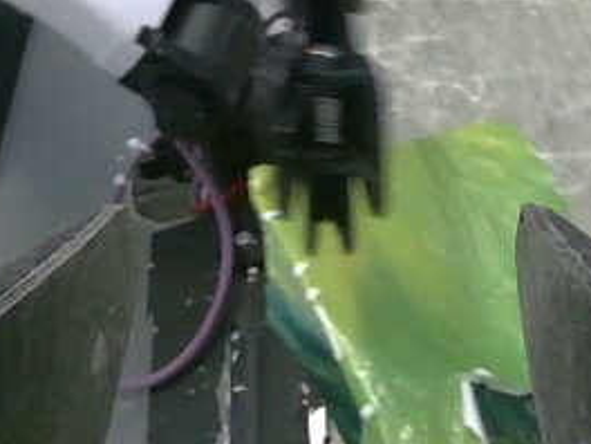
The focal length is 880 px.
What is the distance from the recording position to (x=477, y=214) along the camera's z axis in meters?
0.355

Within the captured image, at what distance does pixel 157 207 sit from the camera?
0.651 m

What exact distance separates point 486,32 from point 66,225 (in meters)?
0.347

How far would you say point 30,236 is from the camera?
2.285 feet

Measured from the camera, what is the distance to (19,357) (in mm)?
103

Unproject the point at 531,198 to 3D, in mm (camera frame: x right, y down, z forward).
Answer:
(96, -10, 353)

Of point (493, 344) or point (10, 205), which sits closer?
point (493, 344)

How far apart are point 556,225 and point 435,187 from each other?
0.236 metres

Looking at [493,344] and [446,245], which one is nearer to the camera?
[493,344]

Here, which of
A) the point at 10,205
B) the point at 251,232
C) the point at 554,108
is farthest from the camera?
the point at 10,205

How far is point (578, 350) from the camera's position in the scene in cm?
10.8

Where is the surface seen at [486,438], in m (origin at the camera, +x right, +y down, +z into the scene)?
(0.059, 0.066, 0.276)

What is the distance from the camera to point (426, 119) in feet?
1.957

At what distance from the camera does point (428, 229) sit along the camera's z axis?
35.2cm

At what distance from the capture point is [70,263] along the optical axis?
0.120m

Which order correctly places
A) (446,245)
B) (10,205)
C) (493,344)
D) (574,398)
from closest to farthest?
(574,398) → (493,344) → (446,245) → (10,205)

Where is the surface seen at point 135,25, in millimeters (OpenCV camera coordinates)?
(-93, -114, 509)

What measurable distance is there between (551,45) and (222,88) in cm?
22.7

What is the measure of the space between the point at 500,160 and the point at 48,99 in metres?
0.512

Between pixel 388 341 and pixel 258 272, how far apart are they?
0.285 m

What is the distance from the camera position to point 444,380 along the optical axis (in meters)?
0.297

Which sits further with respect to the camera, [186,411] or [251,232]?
[251,232]

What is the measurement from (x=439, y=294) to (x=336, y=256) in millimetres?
41
